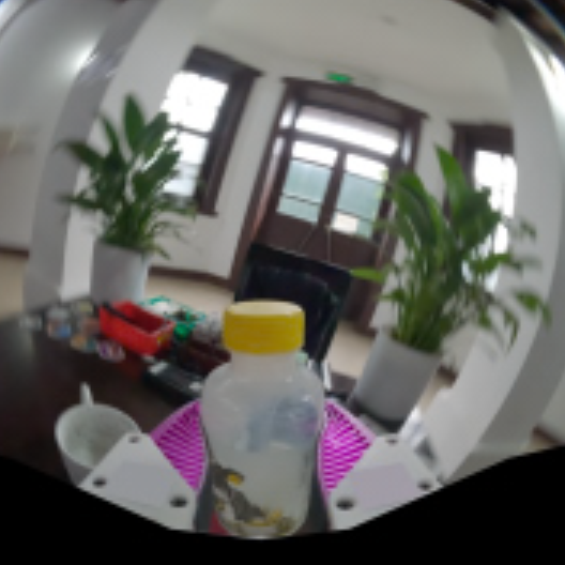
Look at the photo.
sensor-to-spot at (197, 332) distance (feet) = 1.8
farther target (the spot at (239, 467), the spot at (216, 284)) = spot at (216, 284)
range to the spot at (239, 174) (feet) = 10.9
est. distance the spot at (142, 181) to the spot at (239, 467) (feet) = 1.8
